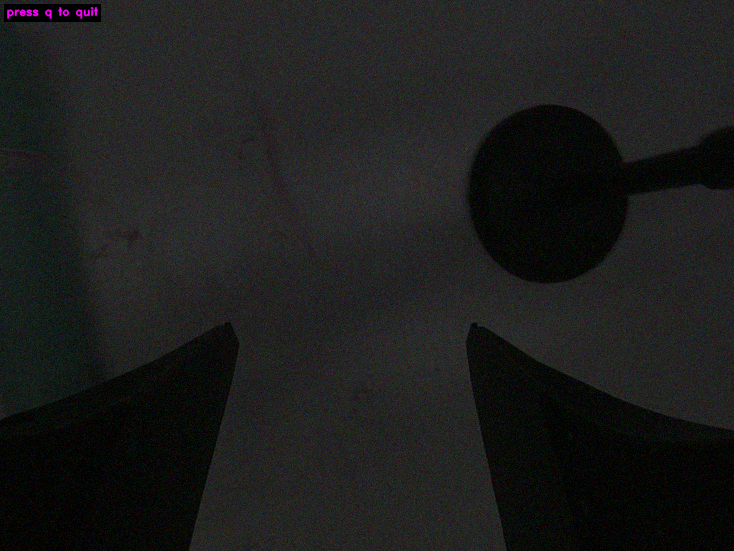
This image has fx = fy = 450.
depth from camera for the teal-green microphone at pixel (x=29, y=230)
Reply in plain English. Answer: The camera sees the teal-green microphone at pixel (x=29, y=230) at a depth of 18.3 cm.
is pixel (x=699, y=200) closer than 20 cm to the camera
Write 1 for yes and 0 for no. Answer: 0
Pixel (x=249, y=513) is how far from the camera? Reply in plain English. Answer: Along the camera's viewing axis, pixel (x=249, y=513) is 24.3 cm out.
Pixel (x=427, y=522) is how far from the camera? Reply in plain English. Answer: In this image, the depth of pixel (x=427, y=522) is roughly 27.4 cm.
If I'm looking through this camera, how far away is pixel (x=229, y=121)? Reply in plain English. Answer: The camera sees pixel (x=229, y=121) at a depth of 23.2 cm.
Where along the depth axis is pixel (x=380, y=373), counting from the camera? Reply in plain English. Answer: The depth of pixel (x=380, y=373) is 26.1 cm.
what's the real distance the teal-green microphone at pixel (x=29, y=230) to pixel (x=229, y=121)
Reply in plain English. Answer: The straight-line distance between the teal-green microphone at pixel (x=29, y=230) and pixel (x=229, y=121) is 10.4 cm.
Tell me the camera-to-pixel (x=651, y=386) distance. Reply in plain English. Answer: The distance from the camera to pixel (x=651, y=386) is 31.9 cm.
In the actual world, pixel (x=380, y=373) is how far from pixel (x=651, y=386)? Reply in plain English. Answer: Going straight from pixel (x=380, y=373) to pixel (x=651, y=386) covers 20.6 cm.
